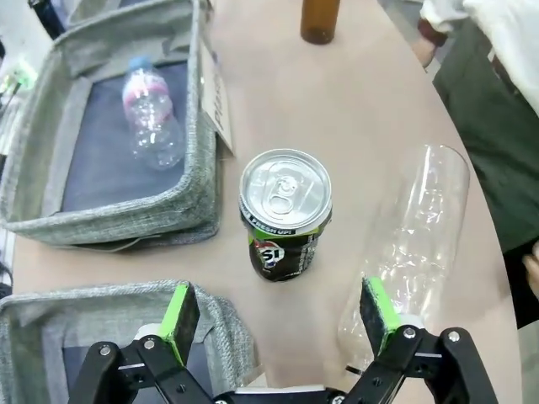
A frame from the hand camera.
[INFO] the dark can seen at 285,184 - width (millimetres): 51
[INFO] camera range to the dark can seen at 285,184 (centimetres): 17.8
